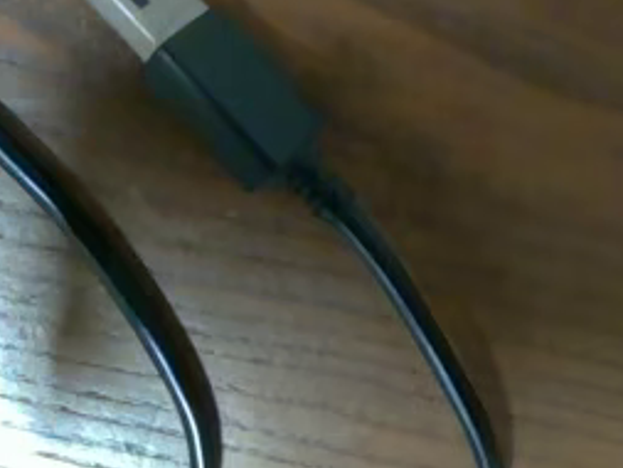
1. How far off is point x=72, y=304 from whoever took this picture?
around 118 mm
2. Camera distance of point x=84, y=269?
around 117 mm
3. If you measured straight from point x=72, y=304 to point x=84, y=269 with a ruler, what would you get?
around 6 mm
4. what is distance between point x=144, y=178 and point x=30, y=173
around 16 mm
5. If I'm looking through this camera, how far away is point x=16, y=259?
around 116 mm
6. distance camera point x=599, y=434
around 131 mm
7. Determine whether point x=144, y=178 is positioned at a distance of less than 63 mm from the camera.
no
